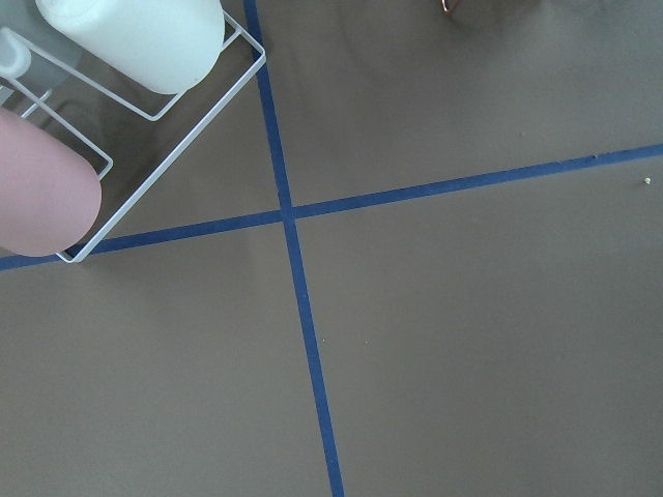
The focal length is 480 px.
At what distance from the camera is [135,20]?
244 mm

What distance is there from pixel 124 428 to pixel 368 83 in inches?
13.43

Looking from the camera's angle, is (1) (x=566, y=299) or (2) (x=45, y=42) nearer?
(2) (x=45, y=42)

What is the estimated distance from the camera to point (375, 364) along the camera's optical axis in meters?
0.40

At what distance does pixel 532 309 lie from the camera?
404 millimetres

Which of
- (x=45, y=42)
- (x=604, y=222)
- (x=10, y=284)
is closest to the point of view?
(x=45, y=42)

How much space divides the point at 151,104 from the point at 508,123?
29.3 cm

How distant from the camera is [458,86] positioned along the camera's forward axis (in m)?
0.40

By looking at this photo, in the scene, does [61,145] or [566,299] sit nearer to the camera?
[61,145]

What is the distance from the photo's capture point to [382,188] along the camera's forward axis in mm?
398

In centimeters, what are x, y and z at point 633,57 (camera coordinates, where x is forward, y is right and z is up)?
(41.1, 25.9, 16.7)

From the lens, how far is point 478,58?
0.40 meters

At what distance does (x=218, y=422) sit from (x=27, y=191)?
224 millimetres

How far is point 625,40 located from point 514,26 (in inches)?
3.88

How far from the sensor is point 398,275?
15.66 inches

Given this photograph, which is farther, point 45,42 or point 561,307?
point 561,307

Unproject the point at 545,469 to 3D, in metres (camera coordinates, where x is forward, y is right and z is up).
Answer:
(0.403, 0.179, -0.183)

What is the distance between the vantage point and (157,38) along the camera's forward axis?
0.26 meters

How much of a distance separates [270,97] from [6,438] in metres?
0.34

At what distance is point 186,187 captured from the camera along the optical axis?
388mm

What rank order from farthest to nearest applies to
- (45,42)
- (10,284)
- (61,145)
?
(10,284)
(61,145)
(45,42)

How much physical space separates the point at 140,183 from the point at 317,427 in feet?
0.80

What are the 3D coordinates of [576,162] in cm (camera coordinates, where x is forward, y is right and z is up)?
(40.8, 20.7, 7.6)
